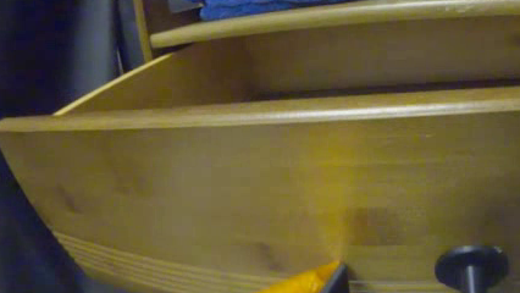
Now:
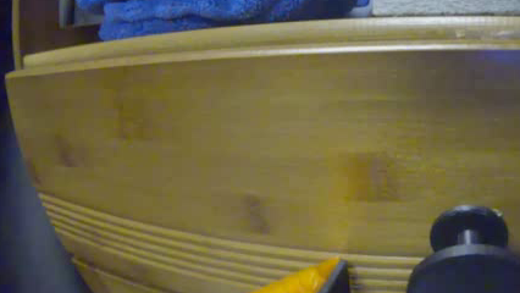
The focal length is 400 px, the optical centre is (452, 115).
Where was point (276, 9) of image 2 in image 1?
out of view
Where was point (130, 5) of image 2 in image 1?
out of view
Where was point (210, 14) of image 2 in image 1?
out of view
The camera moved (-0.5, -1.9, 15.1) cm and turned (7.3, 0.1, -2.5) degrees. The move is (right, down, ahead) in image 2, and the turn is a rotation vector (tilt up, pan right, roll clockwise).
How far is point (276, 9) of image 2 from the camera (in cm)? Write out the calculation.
Same point in image 1: out of view, so can't triangulate
Depth ~ 19.1 cm
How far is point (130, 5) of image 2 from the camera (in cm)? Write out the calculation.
Same point in image 1: out of view, so can't triangulate
Depth ~ 17.4 cm
